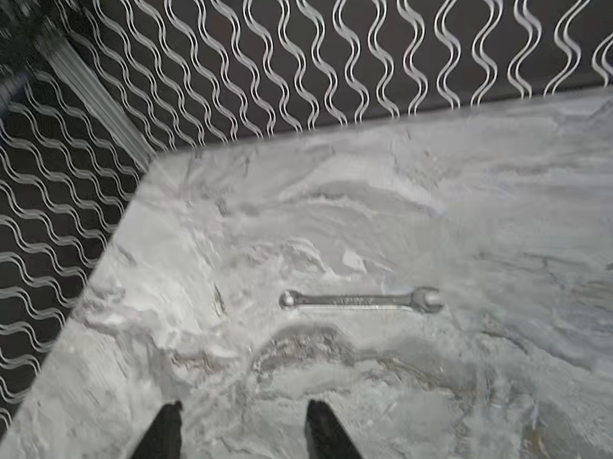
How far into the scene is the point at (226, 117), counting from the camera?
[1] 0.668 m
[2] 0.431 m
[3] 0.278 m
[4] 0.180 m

1

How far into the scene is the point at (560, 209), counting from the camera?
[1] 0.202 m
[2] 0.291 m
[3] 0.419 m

3

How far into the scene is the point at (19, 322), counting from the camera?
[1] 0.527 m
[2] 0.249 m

1

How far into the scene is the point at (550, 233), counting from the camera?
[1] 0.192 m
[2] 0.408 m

2

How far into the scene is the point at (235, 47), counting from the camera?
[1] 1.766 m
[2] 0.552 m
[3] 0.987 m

2

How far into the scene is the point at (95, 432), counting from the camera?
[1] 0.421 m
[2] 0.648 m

1

